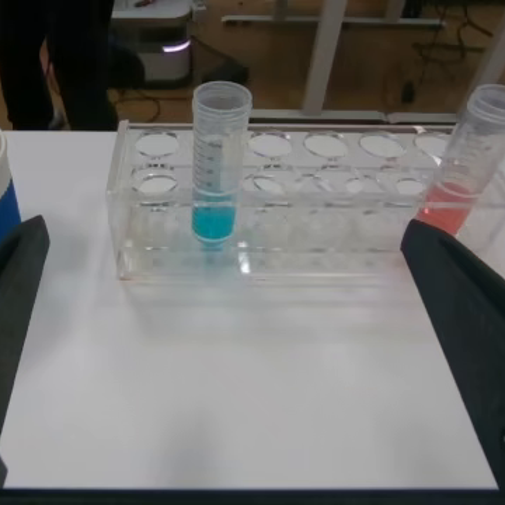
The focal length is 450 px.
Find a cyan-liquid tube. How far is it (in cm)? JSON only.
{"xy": [220, 104], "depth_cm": 23.6}
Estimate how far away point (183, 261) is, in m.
0.306
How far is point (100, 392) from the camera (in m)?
0.253
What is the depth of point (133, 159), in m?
0.279
